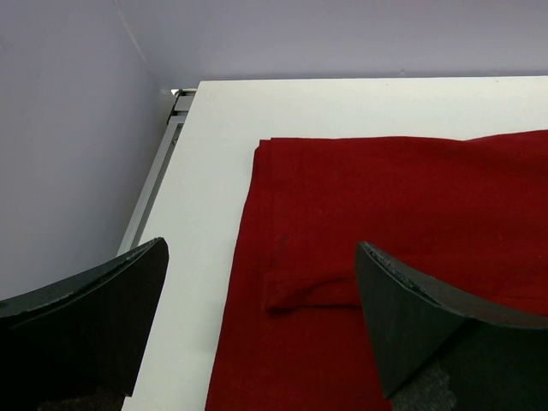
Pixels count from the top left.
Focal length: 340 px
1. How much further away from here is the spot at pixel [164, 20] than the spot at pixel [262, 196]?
0.041 m
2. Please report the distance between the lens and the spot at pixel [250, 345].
0.211 m
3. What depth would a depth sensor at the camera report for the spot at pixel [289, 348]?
0.207 m
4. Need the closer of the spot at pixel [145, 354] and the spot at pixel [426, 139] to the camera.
the spot at pixel [145, 354]
